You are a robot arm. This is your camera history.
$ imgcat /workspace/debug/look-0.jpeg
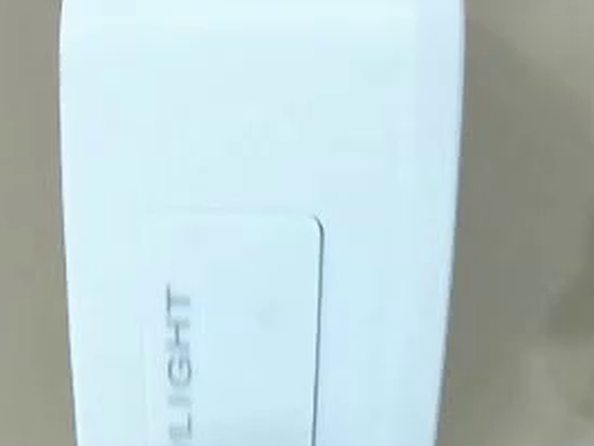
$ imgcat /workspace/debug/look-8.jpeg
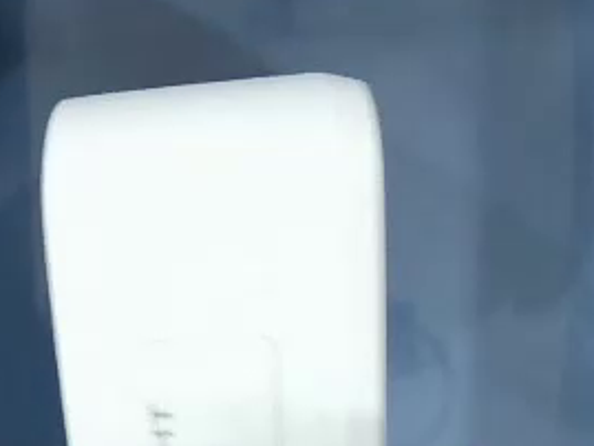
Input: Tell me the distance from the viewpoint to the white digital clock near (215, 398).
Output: 4.3 in
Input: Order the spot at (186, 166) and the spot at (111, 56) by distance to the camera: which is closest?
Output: the spot at (186, 166)
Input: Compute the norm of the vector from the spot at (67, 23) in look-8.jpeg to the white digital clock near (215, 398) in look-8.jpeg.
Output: 4.0 in
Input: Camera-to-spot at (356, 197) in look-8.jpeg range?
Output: 4.2 in
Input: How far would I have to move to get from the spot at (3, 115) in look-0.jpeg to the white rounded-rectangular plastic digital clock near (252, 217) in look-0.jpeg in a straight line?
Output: 3.5 in
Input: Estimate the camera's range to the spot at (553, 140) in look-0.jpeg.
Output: 6.3 in
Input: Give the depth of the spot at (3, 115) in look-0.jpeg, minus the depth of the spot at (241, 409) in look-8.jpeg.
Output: 1.9 in
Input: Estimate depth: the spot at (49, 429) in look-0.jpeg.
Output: 6.7 in
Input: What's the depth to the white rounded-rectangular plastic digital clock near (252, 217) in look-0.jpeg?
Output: 3.6 in
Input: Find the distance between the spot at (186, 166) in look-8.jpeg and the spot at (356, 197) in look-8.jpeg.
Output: 0.9 in
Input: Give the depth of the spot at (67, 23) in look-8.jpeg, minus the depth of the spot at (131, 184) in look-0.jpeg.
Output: 3.2 in
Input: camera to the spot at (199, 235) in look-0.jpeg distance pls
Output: 3.6 in
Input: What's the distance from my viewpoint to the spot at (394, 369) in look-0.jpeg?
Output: 3.7 in
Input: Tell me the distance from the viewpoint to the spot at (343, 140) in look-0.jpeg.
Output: 3.5 in
